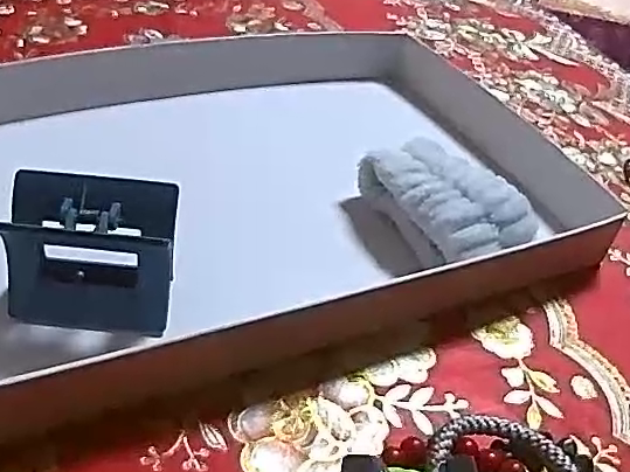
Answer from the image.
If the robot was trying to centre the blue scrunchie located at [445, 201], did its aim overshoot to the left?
Yes
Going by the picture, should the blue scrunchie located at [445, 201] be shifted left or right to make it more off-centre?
Right
